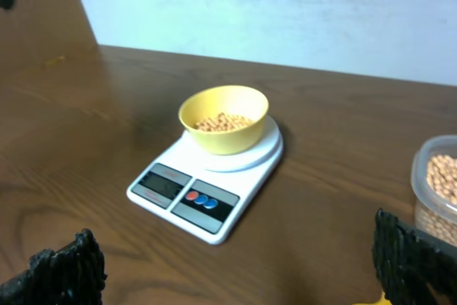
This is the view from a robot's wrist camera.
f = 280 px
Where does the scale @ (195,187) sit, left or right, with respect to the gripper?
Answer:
left
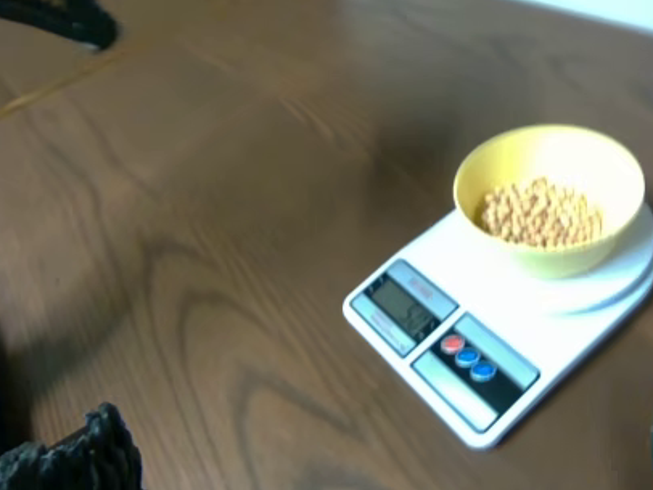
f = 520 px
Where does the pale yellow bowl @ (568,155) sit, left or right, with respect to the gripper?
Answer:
right
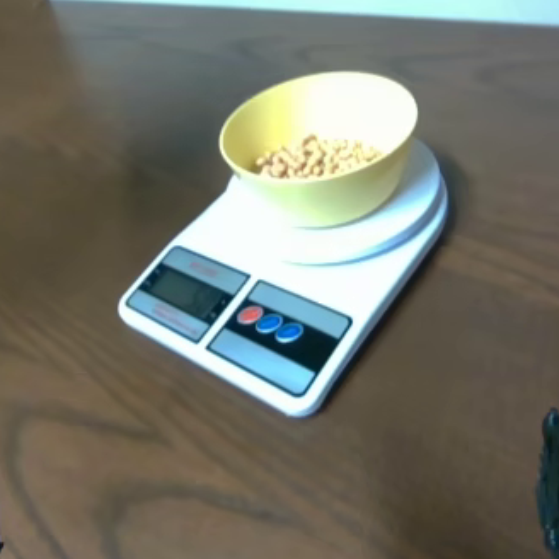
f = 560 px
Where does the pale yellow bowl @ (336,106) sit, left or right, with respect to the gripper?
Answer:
right
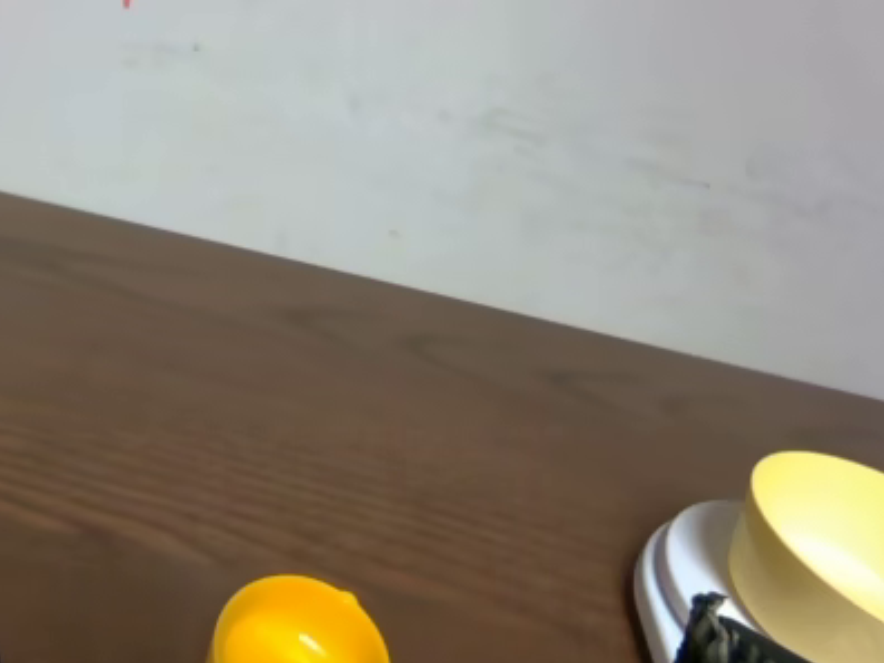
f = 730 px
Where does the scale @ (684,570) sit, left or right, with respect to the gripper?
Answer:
right
